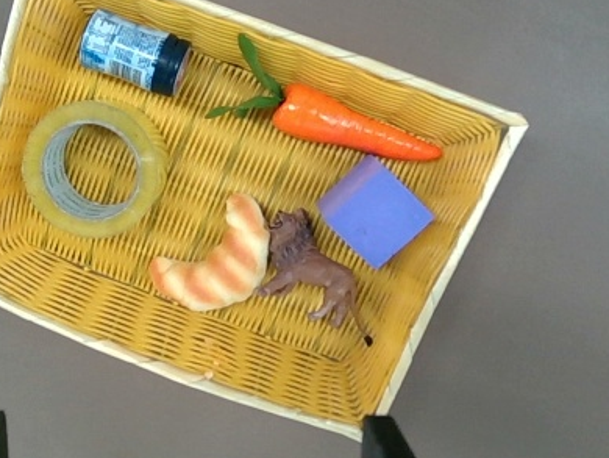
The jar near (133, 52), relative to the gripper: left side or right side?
left
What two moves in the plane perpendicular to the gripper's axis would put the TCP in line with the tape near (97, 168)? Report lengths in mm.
left by 103mm; up by 52mm
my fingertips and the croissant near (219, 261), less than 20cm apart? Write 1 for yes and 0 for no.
0
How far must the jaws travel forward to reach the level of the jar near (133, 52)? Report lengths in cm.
approx. 31.6cm
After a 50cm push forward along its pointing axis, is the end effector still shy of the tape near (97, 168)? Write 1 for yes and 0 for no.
0
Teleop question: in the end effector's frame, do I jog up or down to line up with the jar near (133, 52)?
up
